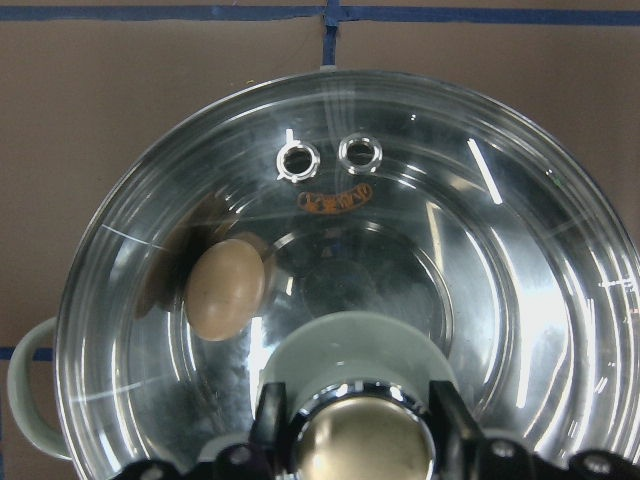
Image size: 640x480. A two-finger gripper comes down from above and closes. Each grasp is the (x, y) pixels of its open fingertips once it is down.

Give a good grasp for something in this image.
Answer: [[58, 280], [67, 452]]

